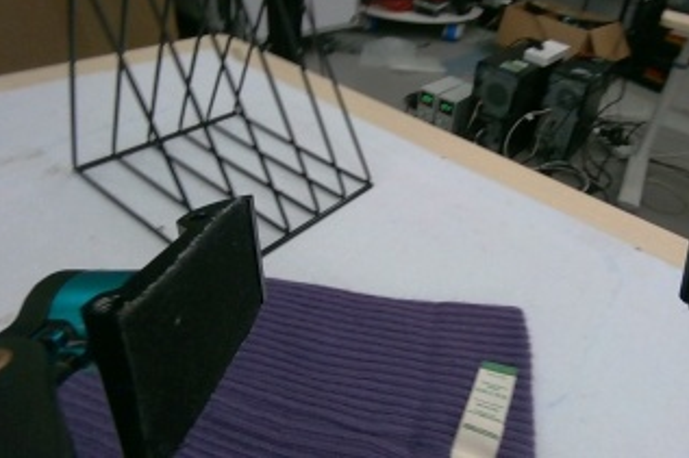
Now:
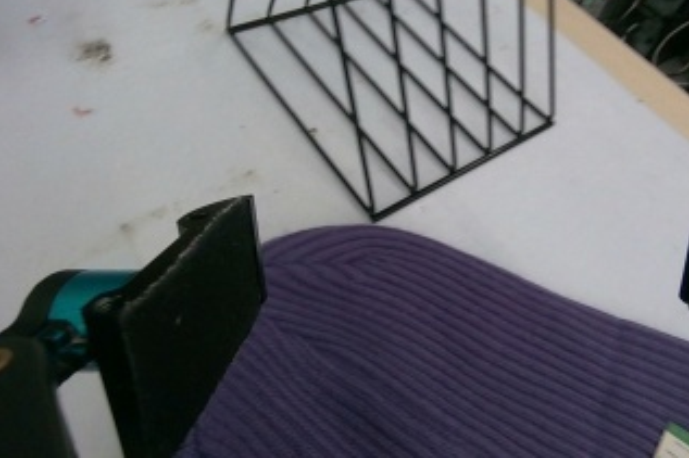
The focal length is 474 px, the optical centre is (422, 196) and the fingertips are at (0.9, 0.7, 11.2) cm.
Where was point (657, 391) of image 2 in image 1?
[470, 343]
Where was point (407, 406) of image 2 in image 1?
[252, 402]
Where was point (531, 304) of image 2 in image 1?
[357, 306]
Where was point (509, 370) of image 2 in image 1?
[342, 355]
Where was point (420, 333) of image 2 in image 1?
[260, 345]
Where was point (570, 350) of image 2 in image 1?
[394, 330]
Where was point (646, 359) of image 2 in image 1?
[458, 322]
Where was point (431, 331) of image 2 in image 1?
[270, 341]
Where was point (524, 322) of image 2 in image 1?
[352, 318]
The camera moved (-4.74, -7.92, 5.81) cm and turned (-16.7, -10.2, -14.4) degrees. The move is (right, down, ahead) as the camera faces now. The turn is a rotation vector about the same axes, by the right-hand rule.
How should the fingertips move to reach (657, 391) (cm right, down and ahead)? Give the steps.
Same point in image 1: (470, 343)
Lens distortion: small
With the camera's turn undone = (470, 343) rotated by (16.7, 10.2, 14.4) degrees = (532, 221)
Parallax in y = 221 - 391 = -170 px
Pixels from centre = 221 - 196 = 25 px
Depth = (focal length * move down - pixels from centre * move ahead) / parallax = (474 * (-7.92) - 25 * 5.81) / (-170) = (-3754.08 - 145.25) / (-170) = -3899.33 / (-170) = 22.9 cm
Right of the camera ~ 11.5 cm
Down from the camera ~ 9.6 cm
From the fingertips = (right, down, depth) - fingertips = (11.5, 9.6, 22.9) - (0.9, 0.7, 11.2) = (10.6, 8.9, 11.7) cm
Between the fingers? no
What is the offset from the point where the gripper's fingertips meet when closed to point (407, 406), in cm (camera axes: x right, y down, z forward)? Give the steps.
Same point in image 1: (252, 402)
Lens distortion: small
With the camera's turn undone = (252, 402) rotated by (16.7, 10.2, 14.4) degrees = (326, 215)
Parallax in y = 215 - 406 = -191 px
Pixels from centre = 215 - 196 = 19 px
Depth = (focal length * move down - pixels from centre * move ahead) / parallax = (474 * (-7.92) - 19 * 5.81) / (-191) = (-3754.08 - 110.39) / (-191) = -3864.47 / (-191) = 20.2 cm
Right of the camera = (x - centre x) * depth / focal length = (407 - 422) * 20.2 / 474 = -0.6 cm
Down from the camera = (y - centre y) * depth / focal length = (406 - 196) * 20.2 / 474 = 8.9 cm
From the fingertips = (right, down, depth) - fingertips = (-0.6, 8.9, 20.2) - (0.9, 0.7, 11.2) = (-1.5, 8.2, 9.0) cm
Between the fingers? no
